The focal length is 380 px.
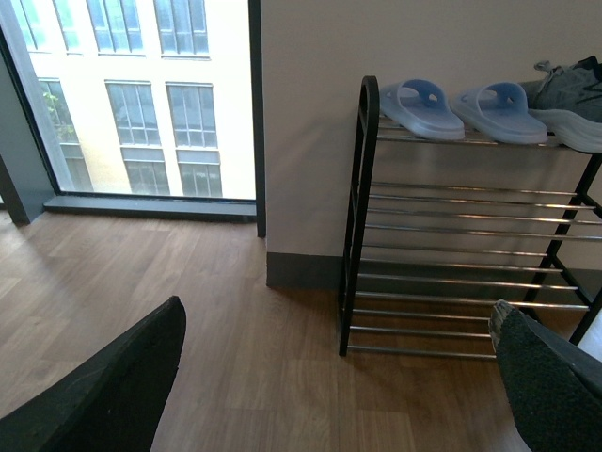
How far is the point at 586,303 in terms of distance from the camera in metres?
0.743

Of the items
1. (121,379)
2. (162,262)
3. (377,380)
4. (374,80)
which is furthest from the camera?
(162,262)

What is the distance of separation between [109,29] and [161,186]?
0.557m

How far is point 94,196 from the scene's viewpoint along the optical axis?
4.554 feet

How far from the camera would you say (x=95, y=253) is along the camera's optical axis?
3.562ft

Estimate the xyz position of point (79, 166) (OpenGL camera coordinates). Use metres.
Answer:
(-0.853, 0.249, -1.439)

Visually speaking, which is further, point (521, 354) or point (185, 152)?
point (185, 152)

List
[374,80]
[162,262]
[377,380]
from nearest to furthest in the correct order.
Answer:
[374,80] < [377,380] < [162,262]

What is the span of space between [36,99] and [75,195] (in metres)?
0.348

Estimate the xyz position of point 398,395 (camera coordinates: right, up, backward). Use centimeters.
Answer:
(19.1, -32.2, -72.9)

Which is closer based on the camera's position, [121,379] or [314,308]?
[121,379]

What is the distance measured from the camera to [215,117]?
134.5cm

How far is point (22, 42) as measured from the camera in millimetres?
1222

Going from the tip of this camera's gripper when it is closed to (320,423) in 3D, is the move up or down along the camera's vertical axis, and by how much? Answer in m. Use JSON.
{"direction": "down", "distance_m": 0.329}

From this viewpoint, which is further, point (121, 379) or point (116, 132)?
point (116, 132)

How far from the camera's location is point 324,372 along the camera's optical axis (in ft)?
2.528

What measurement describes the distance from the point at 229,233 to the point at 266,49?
0.642 meters

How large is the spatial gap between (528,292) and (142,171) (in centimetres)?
133.5

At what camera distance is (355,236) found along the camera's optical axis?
0.637 metres

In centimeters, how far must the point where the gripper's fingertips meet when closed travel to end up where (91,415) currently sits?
6.0

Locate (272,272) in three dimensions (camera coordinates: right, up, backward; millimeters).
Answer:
(-73, -109, -979)

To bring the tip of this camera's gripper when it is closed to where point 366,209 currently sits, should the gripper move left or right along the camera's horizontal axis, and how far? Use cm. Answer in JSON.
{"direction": "right", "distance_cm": 9.6}

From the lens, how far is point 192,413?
69.1 cm

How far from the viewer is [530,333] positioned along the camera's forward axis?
0.083m

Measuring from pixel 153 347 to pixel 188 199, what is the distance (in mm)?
1399

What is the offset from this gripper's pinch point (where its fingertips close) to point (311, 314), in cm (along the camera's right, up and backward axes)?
(1.8, -17.9, -80.5)

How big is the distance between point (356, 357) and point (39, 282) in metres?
0.832
